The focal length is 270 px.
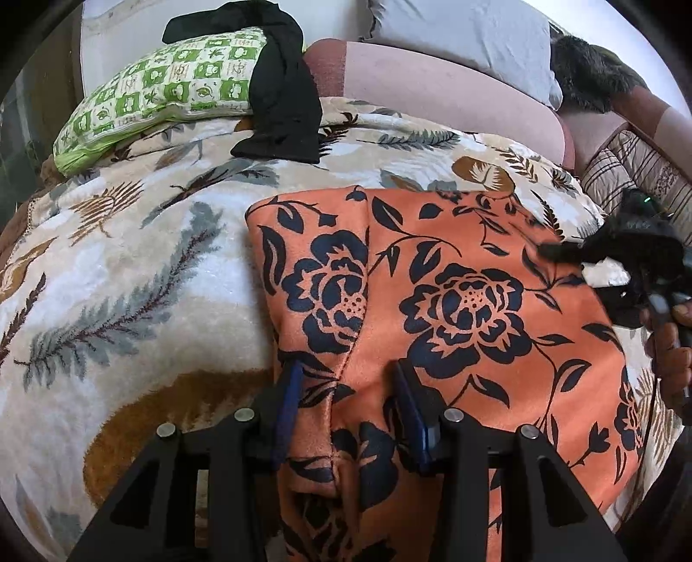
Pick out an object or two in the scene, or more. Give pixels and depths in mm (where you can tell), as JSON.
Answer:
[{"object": "leaf-patterned blanket", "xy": [129, 259], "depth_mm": 165}, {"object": "pink bolster", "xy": [432, 95], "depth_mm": 420}, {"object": "black garment", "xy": [281, 100], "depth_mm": 307}, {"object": "green checked pillow", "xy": [164, 90]}]

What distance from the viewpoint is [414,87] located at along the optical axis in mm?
412

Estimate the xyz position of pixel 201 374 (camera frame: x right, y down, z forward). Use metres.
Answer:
(-0.077, 0.041, 0.124)

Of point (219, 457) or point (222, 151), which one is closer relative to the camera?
point (219, 457)

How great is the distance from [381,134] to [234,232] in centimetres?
34.1

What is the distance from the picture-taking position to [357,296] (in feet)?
0.410

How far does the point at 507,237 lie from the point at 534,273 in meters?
0.035

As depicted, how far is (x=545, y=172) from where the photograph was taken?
1.482 feet

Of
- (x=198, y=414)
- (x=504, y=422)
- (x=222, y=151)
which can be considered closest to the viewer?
(x=504, y=422)

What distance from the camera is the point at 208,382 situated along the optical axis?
12.2cm

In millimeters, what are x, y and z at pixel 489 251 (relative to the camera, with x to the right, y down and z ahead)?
(95, -30, 154)

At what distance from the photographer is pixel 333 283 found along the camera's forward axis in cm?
12.6

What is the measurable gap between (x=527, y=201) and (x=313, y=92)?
39.5 cm

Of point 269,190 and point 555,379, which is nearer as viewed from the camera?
point 555,379

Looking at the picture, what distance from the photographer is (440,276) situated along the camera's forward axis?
138 mm

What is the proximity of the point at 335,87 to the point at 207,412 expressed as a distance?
0.561m

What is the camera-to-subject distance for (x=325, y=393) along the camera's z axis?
103 mm

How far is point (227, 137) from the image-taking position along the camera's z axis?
1.018 ft
